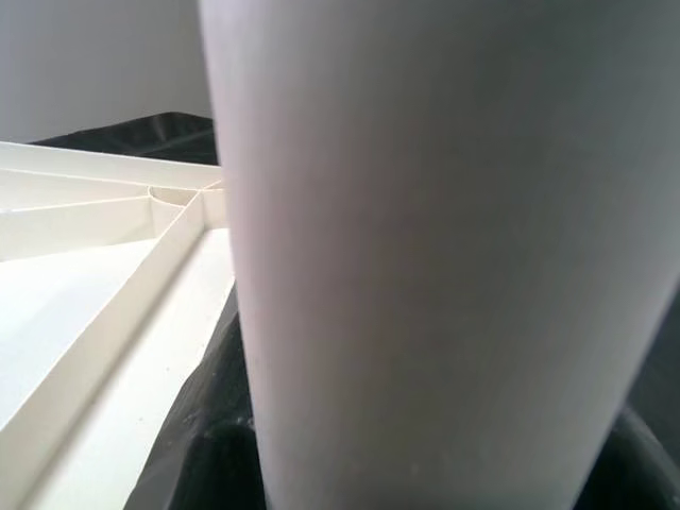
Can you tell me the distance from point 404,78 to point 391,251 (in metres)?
0.018

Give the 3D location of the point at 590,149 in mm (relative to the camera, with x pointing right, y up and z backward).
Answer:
(25, 10, -43)

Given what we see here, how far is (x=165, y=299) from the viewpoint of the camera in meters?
0.247

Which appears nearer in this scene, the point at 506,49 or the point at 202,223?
the point at 506,49

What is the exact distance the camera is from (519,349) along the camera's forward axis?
0.051 meters

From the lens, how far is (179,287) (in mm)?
258

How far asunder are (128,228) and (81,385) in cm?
15.5

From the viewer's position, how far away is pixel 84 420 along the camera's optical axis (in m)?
0.172

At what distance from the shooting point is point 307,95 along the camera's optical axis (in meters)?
0.044

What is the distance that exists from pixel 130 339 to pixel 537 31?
225 mm

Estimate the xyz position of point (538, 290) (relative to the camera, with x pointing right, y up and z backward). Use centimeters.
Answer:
(2.2, -0.5, -4.8)

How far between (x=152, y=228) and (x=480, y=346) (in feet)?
1.007

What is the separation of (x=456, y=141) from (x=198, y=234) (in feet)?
0.931

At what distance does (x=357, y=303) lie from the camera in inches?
1.98

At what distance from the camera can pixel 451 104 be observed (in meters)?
0.041

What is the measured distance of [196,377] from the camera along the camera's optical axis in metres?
0.067

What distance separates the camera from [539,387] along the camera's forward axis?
54 mm

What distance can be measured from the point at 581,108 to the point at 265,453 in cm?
5.9

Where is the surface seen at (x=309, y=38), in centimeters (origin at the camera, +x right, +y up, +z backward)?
(-0.3, 2.1, -4.2)

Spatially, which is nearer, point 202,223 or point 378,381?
point 378,381

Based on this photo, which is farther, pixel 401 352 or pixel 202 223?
pixel 202 223
